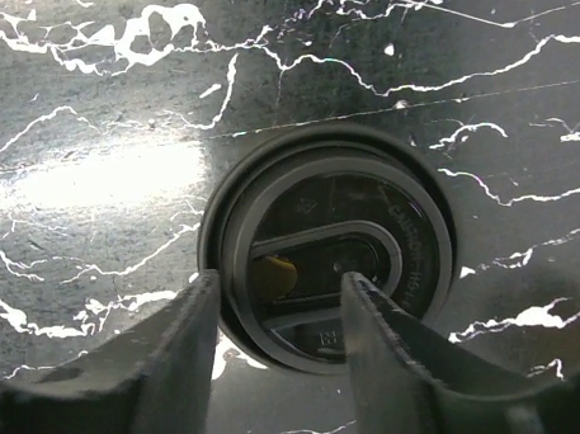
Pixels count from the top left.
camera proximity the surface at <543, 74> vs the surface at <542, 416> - the surface at <542, 416>
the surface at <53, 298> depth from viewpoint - 10.0 inches
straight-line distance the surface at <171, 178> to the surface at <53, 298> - 3.5 inches
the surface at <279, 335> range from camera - 6.2 inches
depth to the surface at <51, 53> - 9.0 inches
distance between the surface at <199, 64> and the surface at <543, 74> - 6.8 inches
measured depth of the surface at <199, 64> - 9.3 inches
